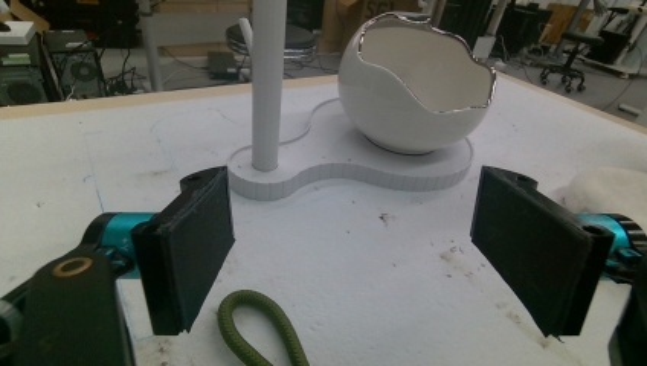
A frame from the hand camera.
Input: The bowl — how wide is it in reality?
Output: approximately 5 inches
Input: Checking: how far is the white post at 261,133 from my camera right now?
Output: approximately 9 inches
